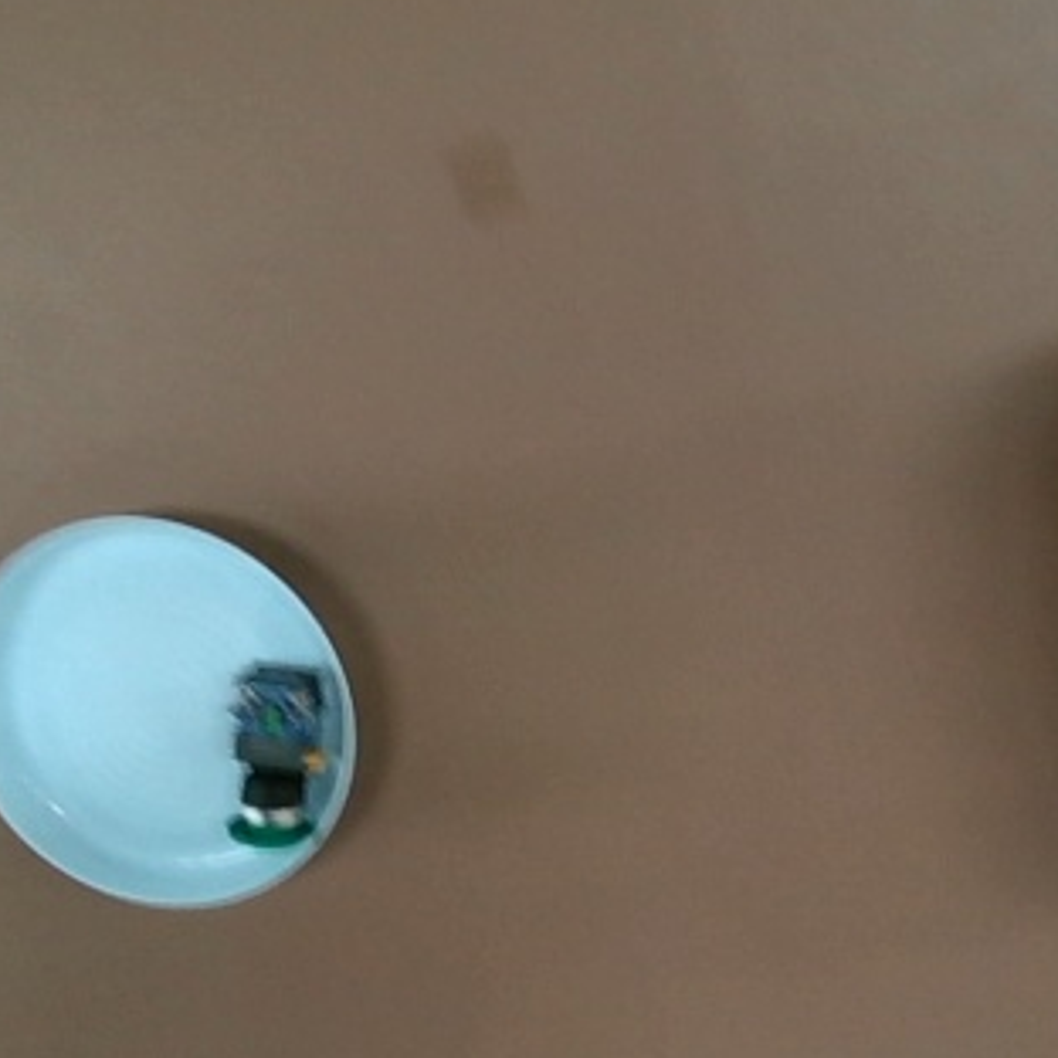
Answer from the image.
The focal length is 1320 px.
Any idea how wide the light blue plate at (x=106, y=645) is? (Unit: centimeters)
18.9 cm
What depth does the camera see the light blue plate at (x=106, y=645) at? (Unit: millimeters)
602 mm
